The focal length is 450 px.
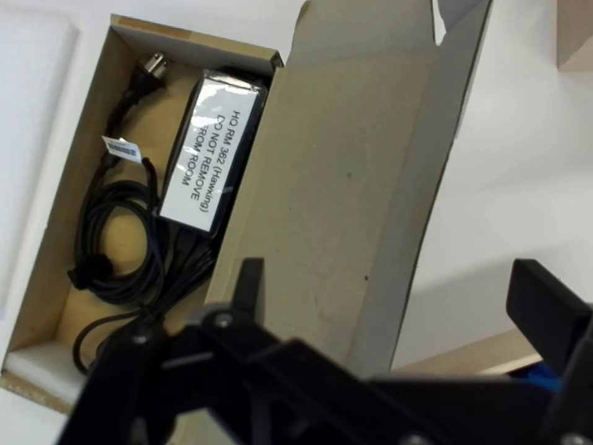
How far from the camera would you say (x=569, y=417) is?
2.93 inches

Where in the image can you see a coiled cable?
[142, 260]

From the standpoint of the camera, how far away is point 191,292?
314mm

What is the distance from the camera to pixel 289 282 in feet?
0.74

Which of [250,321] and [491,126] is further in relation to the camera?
[491,126]

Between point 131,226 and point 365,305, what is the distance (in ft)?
0.71

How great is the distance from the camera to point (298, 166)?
245 mm

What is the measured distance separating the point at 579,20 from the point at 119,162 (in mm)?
323

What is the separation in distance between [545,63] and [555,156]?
0.209 ft

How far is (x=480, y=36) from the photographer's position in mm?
156

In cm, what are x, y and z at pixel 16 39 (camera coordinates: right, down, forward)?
(-22.4, -14.7, 36.6)

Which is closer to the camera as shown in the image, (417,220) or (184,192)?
(417,220)

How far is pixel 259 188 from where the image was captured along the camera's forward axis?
0.882 ft

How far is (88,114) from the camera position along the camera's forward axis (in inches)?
12.50

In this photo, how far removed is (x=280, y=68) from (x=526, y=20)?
0.17 metres

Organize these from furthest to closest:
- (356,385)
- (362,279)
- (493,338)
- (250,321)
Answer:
(493,338) → (362,279) → (250,321) → (356,385)

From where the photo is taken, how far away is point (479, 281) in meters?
0.30

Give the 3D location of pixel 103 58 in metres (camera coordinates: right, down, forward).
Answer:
(-0.133, -0.113, 0.313)

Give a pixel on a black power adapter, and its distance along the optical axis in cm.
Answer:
[214,151], 30.0 cm
